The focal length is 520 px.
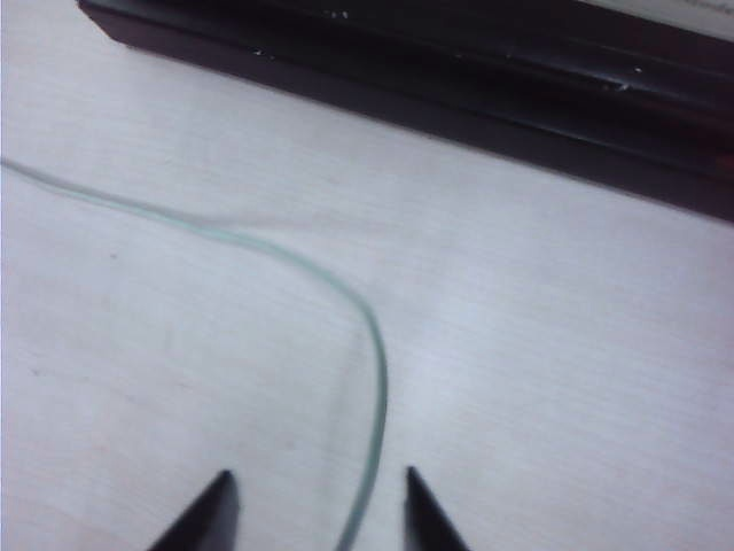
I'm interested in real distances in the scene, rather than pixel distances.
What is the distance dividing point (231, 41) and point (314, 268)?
0.283ft

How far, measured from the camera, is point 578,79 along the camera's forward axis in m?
0.15

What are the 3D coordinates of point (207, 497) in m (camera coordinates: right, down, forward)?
(-0.027, 0.037, 0.086)

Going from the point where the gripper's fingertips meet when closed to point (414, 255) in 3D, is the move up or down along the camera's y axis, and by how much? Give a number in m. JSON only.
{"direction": "up", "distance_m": 0.044}

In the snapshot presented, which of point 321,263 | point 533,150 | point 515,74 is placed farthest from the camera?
point 321,263

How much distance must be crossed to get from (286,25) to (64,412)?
0.590 ft

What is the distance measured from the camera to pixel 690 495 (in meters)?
0.19

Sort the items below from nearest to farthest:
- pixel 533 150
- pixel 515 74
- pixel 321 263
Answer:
pixel 515 74, pixel 533 150, pixel 321 263

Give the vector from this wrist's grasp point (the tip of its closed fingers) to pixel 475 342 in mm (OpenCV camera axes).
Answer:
(47, -11, 101)

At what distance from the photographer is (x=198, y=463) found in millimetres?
213

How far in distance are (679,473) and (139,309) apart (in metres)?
0.21

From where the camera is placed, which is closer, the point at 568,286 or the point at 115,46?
the point at 568,286

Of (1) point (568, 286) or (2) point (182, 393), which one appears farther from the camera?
(2) point (182, 393)

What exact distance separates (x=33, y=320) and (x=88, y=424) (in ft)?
0.16

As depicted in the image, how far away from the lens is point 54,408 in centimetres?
22.2

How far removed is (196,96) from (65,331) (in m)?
0.11

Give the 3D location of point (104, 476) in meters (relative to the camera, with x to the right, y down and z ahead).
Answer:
(-0.112, 0.085, 0.219)

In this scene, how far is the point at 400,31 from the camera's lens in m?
0.16

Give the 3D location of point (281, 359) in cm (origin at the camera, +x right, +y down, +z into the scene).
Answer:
(-3.7, 3.4, 20.8)

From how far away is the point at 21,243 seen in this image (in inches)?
8.79

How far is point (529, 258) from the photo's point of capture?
193mm

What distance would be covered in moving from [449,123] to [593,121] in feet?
0.16

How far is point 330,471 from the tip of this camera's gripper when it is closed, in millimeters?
117

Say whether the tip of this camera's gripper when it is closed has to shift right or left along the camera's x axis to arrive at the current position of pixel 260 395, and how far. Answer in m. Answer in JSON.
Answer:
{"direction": "left", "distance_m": 0.036}

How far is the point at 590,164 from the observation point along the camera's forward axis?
179mm

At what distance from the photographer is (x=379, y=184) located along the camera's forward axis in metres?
0.20

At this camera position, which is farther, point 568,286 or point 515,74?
point 568,286
